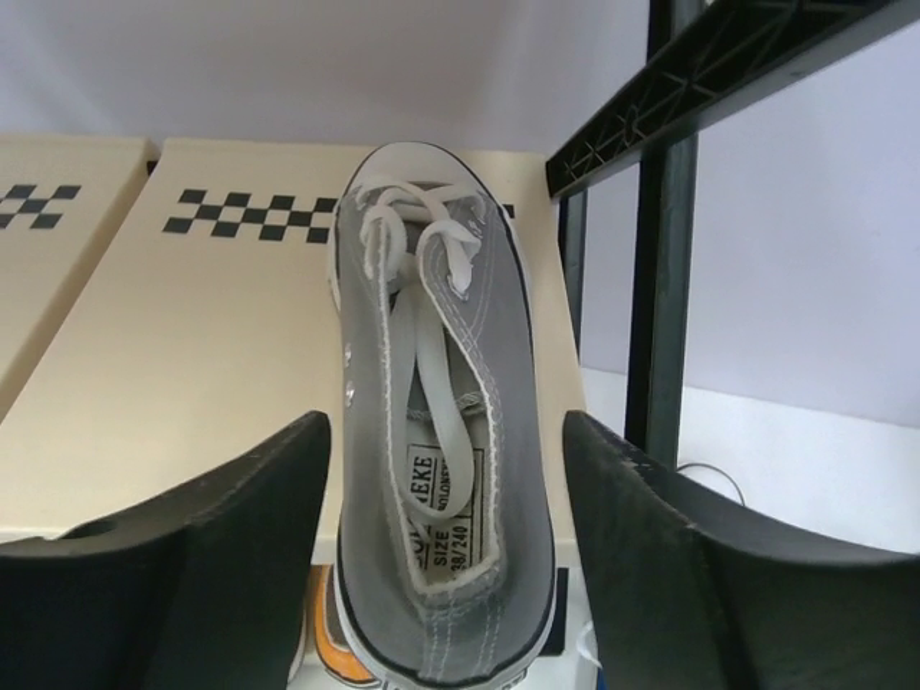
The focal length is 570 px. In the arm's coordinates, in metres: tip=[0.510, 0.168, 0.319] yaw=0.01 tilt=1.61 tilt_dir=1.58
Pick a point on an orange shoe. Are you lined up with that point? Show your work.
Orange shoe: at (337, 657)
Going straight down, the gripper lands at: (440, 487)
Offset right in the picture ~ -0.047 m
Offset up in the picture ~ -0.008 m
Picture right, in the arm's axes = (cos(yaw), sin(yaw)) = (cos(0.01), sin(0.01)) = (1.000, 0.010)
Picture up, in the arm's axes = (-sin(yaw), cos(yaw)) = (-0.010, 1.000)
Move = offset right * picture right + offset up * picture up = -0.047 * (1.000, 0.010) + (-0.008) * (-0.010, 1.000) = (-0.047, -0.008) m
New position = tip + move = (0.510, 0.168) + (-0.047, -0.008) = (0.463, 0.160) m
Length of the move = sqrt((-0.047)**2 + (-0.008)**2) = 0.048 m
Lined up (within 0.02 m)? 0.048 >= 0.02, so no
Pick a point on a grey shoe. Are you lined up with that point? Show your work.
Grey shoe: at (446, 567)
Going straight down, the gripper lands at: (440, 487)
Offset right in the picture ~ 0.003 m
Offset up in the picture ~ -0.023 m
Picture right, in the arm's axes = (cos(yaw), sin(yaw)) = (cos(0.01), sin(0.01)) = (1.000, 0.010)
Picture up, in the arm's axes = (-sin(yaw), cos(yaw)) = (-0.010, 1.000)
Move = offset right * picture right + offset up * picture up = 0.003 * (1.000, 0.010) + (-0.023) * (-0.010, 1.000) = (0.003, -0.023) m
New position = tip + move = (0.510, 0.168) + (0.003, -0.023) = (0.513, 0.145) m
Length of the move = sqrt(0.003**2 + (-0.023)**2) = 0.023 m
Lined up (within 0.02 m)? 0.023 >= 0.02, so no
